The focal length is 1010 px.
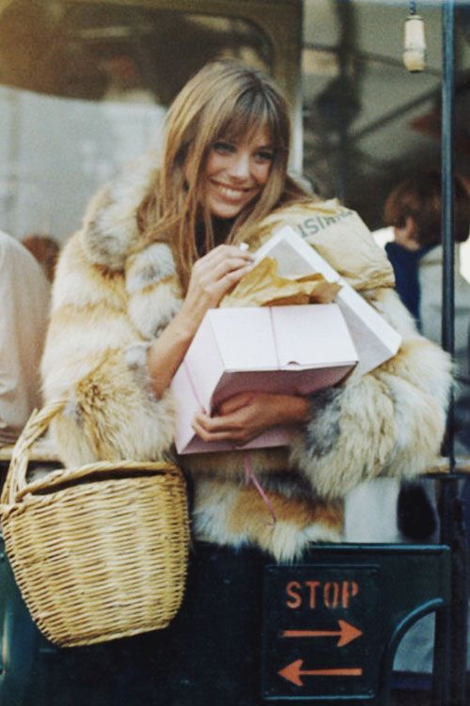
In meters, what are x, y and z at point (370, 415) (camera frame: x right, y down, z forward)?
(0.33, 0.15, 2.43)

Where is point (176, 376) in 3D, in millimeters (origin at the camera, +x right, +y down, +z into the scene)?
(-142, 57, 2432)

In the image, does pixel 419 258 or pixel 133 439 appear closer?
pixel 133 439

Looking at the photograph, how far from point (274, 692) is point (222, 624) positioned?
22 centimetres

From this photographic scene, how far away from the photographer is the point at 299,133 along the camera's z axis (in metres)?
3.10

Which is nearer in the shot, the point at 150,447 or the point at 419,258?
the point at 150,447

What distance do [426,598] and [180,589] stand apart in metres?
0.68

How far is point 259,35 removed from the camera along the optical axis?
3.14 metres

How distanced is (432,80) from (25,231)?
136cm

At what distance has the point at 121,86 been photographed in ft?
10.4

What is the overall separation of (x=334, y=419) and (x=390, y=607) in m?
0.57

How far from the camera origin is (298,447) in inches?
97.0

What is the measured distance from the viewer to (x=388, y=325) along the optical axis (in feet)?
8.03

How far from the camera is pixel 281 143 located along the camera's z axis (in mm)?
2715

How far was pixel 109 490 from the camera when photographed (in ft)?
7.45

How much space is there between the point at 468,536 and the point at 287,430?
3.78 ft

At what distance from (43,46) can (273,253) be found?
4.13ft

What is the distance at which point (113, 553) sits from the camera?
2275 millimetres

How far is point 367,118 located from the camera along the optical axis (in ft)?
10.4

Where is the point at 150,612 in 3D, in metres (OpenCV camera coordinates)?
(-0.20, 0.60, 2.34)
